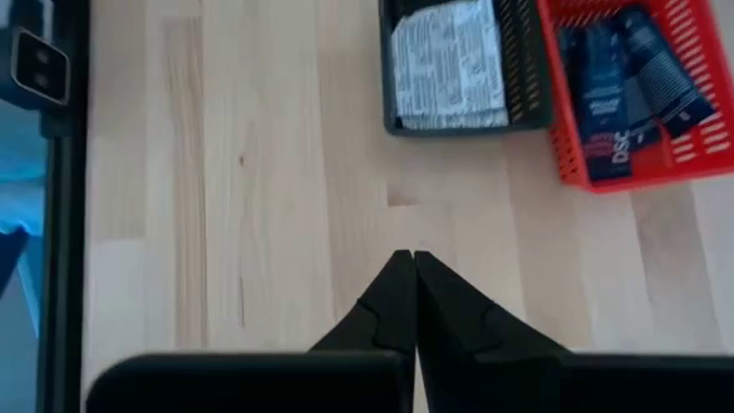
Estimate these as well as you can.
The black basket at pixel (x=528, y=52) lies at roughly 11in from the camera.
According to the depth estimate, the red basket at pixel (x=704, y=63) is 11in from the camera.
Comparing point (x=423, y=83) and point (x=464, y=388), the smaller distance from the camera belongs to point (x=464, y=388).
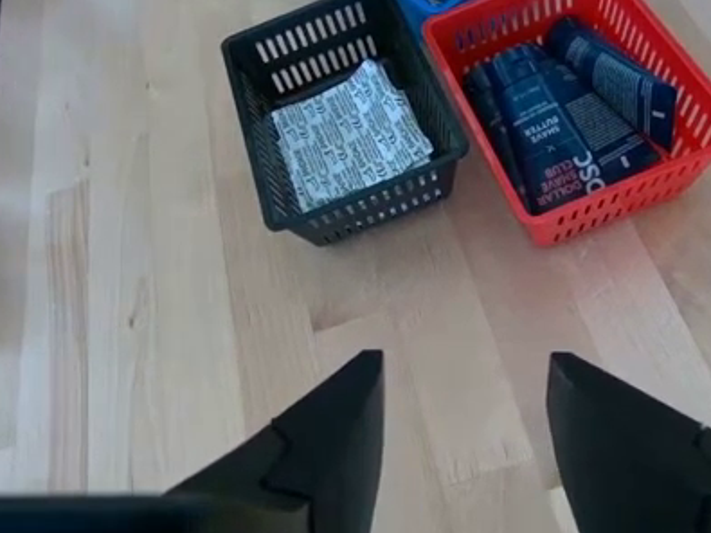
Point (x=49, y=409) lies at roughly 14in from the camera.
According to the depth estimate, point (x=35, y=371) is 15in from the camera.
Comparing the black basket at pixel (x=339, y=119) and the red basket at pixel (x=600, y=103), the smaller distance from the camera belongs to the red basket.
